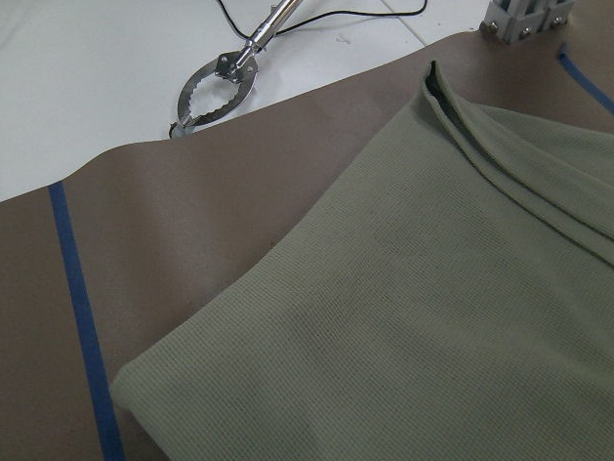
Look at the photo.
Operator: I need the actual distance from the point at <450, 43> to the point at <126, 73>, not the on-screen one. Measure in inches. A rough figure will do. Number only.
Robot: 15
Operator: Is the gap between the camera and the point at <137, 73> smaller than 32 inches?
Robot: Yep
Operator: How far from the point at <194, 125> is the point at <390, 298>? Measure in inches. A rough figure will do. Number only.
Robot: 12
